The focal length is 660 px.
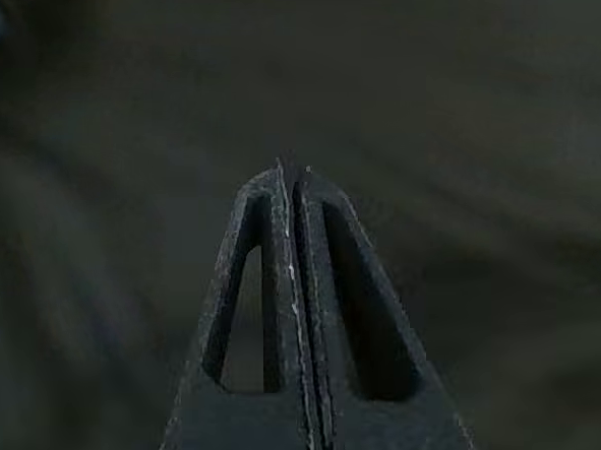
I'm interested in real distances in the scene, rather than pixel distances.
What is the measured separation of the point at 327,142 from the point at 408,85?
0.036m

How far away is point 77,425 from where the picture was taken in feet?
0.737

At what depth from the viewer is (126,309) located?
22.9cm

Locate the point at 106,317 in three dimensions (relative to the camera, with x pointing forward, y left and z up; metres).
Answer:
(0.228, 0.069, -0.033)

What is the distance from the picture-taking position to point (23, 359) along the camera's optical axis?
0.225m

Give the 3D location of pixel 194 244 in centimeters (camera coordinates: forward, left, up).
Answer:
(23.2, 3.8, -0.7)

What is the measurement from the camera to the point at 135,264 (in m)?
0.230

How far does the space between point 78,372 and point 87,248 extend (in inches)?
1.72

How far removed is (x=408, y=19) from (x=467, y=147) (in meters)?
0.052

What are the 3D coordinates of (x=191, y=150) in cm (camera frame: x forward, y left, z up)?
(23.5, 4.0, 2.7)

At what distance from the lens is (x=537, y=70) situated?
0.248 metres

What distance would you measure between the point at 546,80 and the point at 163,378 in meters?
0.174

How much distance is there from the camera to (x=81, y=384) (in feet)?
0.742

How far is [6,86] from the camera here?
231 mm

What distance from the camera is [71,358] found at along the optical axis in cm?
22.6

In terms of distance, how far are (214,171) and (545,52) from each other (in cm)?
12.8

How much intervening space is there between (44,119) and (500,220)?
0.167 metres

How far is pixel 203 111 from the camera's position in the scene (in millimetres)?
237
